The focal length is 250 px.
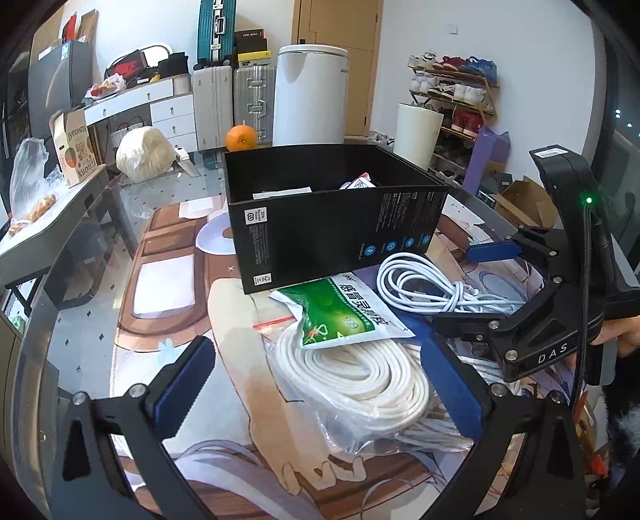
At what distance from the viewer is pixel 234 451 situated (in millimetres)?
94

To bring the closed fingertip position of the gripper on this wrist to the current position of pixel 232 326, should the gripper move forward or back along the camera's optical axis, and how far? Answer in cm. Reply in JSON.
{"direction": "forward", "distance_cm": 2.4}

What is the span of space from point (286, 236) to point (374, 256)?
0.272 ft

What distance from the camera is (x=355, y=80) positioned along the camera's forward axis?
6.658 ft

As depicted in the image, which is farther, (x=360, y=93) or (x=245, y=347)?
(x=360, y=93)

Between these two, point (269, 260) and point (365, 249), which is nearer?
point (269, 260)

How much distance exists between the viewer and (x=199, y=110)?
138.9cm

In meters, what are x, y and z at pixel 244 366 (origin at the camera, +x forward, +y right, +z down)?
(0.134, -0.044, 0.060)

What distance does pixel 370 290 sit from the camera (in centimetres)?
17.3

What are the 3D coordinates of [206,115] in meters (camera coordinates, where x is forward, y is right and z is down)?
(1.437, -0.837, -1.116)

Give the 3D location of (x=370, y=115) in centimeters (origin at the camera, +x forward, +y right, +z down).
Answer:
(236.9, 58.1, -170.1)

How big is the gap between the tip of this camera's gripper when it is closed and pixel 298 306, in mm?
26

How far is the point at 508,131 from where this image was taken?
41.45 inches

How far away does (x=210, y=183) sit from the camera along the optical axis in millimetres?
331

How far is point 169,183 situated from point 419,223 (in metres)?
0.37

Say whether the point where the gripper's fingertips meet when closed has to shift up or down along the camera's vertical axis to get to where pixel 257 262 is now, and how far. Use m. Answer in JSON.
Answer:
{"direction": "up", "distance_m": 0.037}

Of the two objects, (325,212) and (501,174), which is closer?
(325,212)

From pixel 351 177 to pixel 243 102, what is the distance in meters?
1.75

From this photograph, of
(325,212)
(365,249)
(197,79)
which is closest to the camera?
(325,212)

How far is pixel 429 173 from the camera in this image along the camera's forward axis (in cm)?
19.9

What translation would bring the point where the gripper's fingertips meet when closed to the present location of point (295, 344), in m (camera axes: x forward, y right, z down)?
(0.001, -0.013, 0.009)

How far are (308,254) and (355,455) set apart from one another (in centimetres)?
13.3

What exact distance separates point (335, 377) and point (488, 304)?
11.4cm

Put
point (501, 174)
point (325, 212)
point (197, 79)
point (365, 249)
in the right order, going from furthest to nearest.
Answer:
point (197, 79), point (501, 174), point (365, 249), point (325, 212)

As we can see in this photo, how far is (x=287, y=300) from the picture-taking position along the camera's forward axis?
0.530 ft

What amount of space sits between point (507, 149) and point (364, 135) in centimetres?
172.9

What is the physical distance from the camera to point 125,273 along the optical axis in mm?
755
